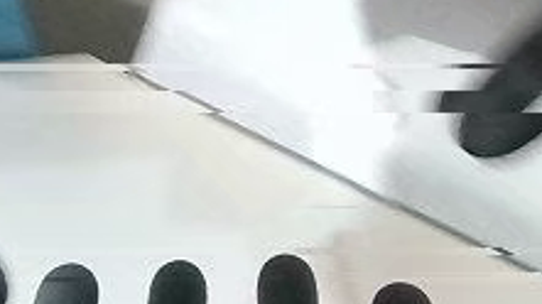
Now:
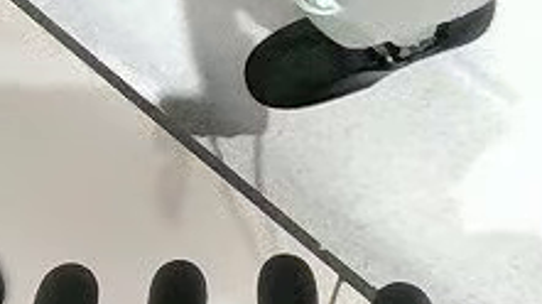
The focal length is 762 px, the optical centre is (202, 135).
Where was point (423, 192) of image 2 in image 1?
out of view
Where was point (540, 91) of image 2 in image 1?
out of view
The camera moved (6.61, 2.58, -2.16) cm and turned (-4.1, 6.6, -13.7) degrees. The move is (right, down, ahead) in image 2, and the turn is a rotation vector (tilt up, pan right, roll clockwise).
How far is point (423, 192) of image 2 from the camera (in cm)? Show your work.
Match in image 1: out of view, so can't triangulate
Depth by eye ~ 56.1 cm
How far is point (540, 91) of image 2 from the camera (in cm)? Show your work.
Match in image 1: out of view, so can't triangulate
Depth by eye ~ 53.1 cm
